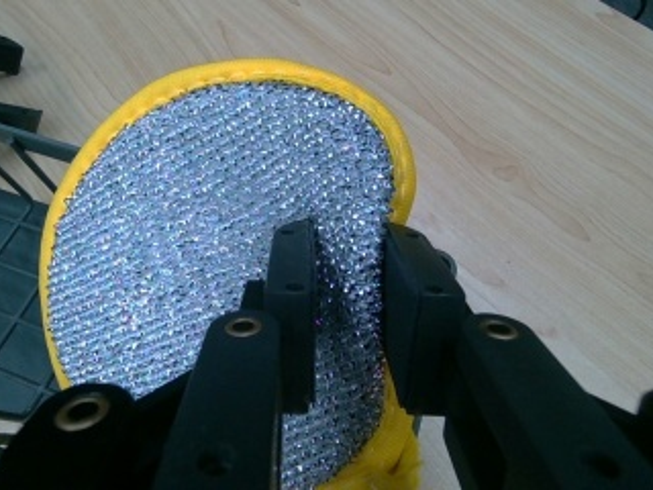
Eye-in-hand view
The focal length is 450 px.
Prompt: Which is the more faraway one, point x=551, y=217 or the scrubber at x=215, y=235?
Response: Point x=551, y=217

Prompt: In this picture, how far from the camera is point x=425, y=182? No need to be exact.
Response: About 26 cm

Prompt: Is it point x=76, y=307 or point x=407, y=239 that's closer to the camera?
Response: Point x=407, y=239

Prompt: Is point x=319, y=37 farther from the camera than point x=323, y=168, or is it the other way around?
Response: Point x=319, y=37

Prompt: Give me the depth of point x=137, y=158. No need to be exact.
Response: About 11 cm

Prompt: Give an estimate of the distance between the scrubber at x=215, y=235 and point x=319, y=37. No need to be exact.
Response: About 26 cm

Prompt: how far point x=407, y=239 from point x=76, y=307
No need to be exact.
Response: About 9 cm

